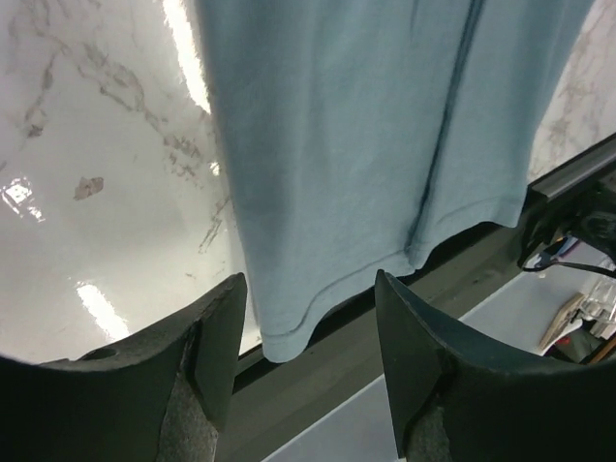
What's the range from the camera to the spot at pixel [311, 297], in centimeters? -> about 22.7 cm
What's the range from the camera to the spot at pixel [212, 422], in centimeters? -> about 9.9 cm
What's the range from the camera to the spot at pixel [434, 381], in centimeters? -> about 7.5 cm
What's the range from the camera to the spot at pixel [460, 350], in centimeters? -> about 7.5 cm
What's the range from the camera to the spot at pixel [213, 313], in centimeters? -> about 10.0 cm
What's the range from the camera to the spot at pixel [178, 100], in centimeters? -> about 13.3 cm
